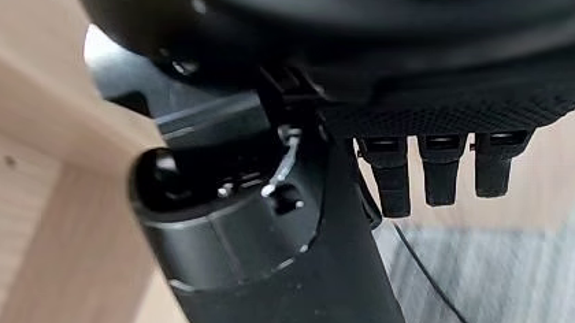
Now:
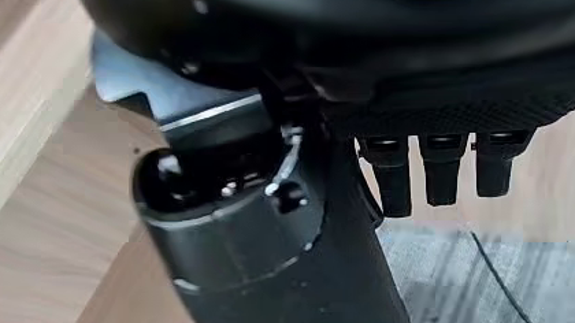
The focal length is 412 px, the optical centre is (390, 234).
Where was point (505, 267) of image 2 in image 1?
[428, 255]
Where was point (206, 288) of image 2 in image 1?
on the gripper
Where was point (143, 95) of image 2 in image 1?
on the gripper
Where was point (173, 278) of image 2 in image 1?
on the gripper
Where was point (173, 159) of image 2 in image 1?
on the gripper
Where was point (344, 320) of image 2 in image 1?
on the gripper
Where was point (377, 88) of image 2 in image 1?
on the gripper
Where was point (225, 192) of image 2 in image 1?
on the gripper
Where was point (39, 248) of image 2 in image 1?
out of view
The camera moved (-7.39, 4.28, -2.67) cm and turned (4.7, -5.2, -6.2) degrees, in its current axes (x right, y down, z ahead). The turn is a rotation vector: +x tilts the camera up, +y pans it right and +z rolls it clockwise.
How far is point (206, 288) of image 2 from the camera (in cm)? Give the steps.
Match in image 1: it moves with the camera, so can't triangulate
Estimated depth ≈ 6.5 cm
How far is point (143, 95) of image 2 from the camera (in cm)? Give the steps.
Match in image 1: it moves with the camera, so can't triangulate
Estimated depth ≈ 6.3 cm
